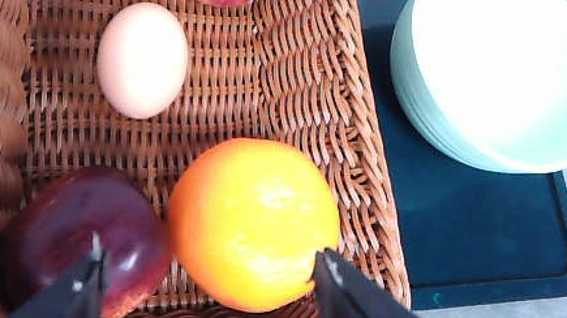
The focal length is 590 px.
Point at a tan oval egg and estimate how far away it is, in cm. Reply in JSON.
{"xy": [144, 51], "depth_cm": 27.3}
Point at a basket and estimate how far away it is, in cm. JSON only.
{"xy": [276, 68], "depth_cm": 33.2}
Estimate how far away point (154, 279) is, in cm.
23.4
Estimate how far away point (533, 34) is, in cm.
39.7
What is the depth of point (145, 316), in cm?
27.4
